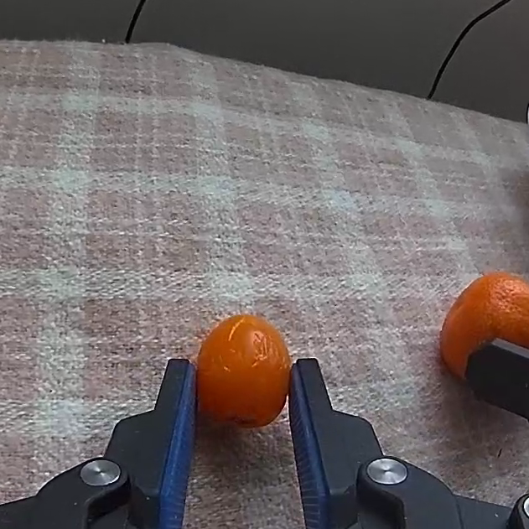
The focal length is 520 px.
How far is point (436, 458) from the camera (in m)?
0.135
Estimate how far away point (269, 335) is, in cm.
12.4
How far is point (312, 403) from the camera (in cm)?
10.1
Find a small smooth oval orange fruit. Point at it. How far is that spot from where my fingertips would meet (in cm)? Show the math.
Where the fingertips would meet: at (242, 376), depth ≈ 13.1 cm
Small smooth oval orange fruit: at (243, 370), depth ≈ 11.5 cm
Forward = object depth - fingertip depth = 11.5 - 13.1 = -1.6 cm
Right of the fingertips ≈ 0.0 cm
Down from the fingertips ≈ -0.5 cm
Distance = √(forward² + right² + down²) = √((-1.6)² + 0.0² + (-0.5)²) = 1.7 cm
